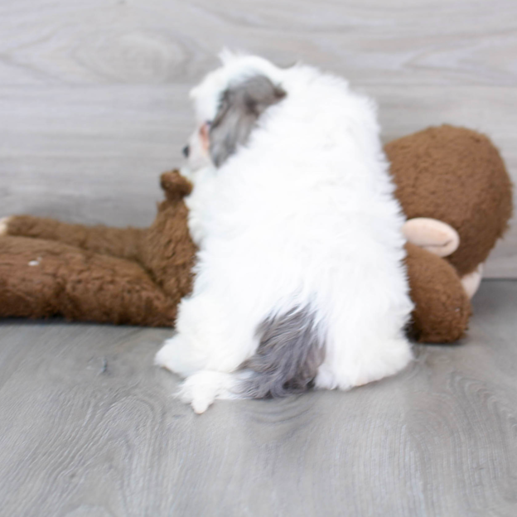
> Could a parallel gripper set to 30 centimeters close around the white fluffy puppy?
Yes.
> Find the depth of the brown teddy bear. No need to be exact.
64 centimeters.
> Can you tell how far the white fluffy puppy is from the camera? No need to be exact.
56 centimeters.
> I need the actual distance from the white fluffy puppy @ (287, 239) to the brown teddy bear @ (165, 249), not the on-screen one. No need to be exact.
12 centimeters.
